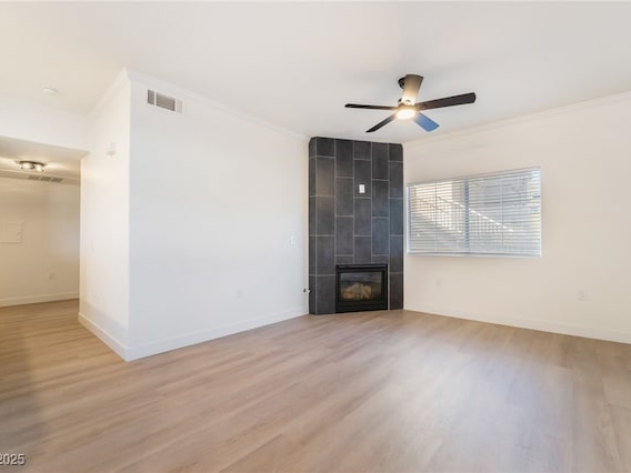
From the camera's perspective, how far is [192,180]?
341cm

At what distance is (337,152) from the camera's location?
481 cm

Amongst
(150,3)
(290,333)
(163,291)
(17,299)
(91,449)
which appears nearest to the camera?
(91,449)

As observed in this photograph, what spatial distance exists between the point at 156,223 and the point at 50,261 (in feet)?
15.6

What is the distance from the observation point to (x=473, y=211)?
14.0ft

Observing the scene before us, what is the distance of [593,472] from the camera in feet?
4.90

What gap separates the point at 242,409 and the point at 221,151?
286 cm

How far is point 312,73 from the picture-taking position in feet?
9.58

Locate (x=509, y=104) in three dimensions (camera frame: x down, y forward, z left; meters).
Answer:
(-1.61, 3.59, -2.38)

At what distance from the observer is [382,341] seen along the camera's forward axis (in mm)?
3443

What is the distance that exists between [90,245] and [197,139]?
2089mm

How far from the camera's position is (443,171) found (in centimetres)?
467

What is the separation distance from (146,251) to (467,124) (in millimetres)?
4456

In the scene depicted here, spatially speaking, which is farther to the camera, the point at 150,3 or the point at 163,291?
the point at 163,291

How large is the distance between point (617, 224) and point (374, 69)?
3317 millimetres

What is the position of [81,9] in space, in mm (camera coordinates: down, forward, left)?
(-1627, 2122, 1673)

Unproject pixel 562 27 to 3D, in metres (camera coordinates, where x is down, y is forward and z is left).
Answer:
(-1.62, 2.26, -1.91)

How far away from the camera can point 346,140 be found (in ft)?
15.9

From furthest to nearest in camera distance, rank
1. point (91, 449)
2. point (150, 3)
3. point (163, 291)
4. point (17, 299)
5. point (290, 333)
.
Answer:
point (17, 299) > point (290, 333) > point (163, 291) > point (150, 3) > point (91, 449)

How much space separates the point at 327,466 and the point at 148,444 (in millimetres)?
1053

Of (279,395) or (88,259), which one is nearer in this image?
(279,395)

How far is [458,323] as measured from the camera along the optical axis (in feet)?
13.7

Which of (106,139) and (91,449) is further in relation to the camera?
(106,139)
